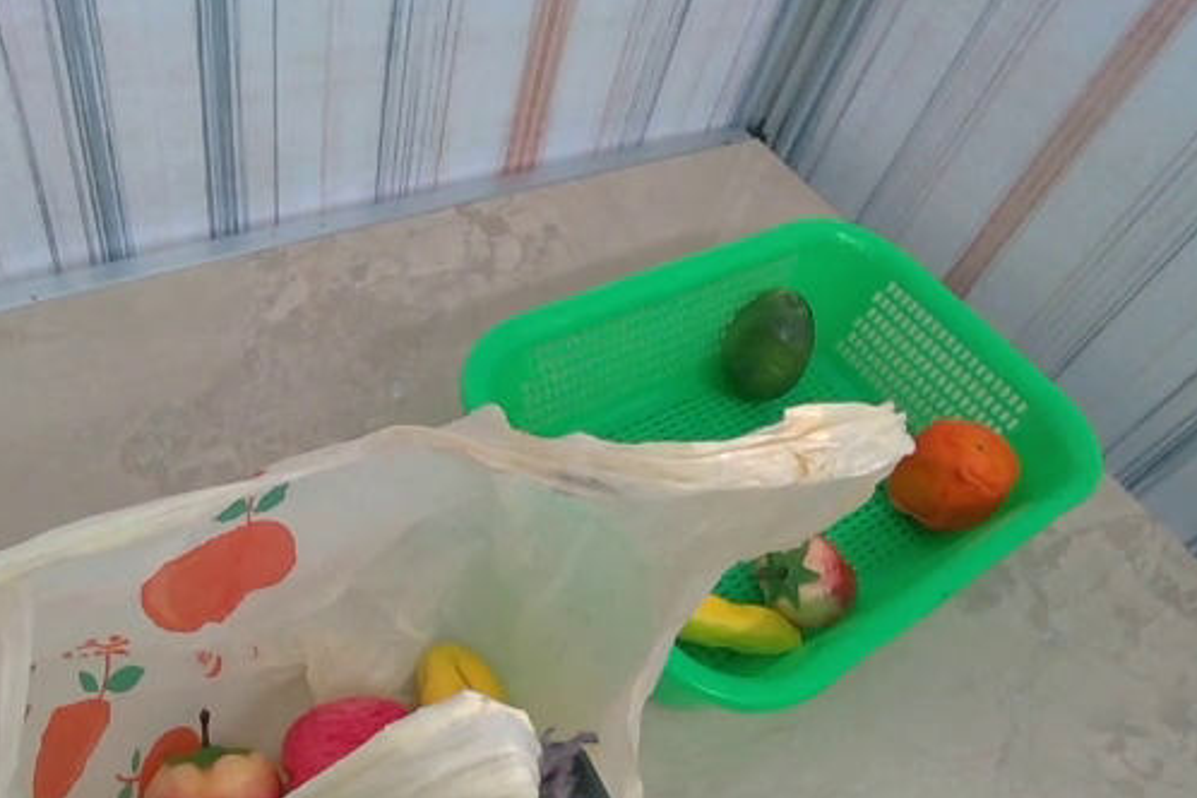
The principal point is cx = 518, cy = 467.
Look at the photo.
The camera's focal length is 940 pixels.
Input: quick one: x, y, z of the banana from the camera in millimeters? axes x right, y down, z forward.
Output: [125, 90, 533]
Input: position of the avocado wrt camera, x right, y down, z forward, units millimeters?
Output: [172, -85, 640]
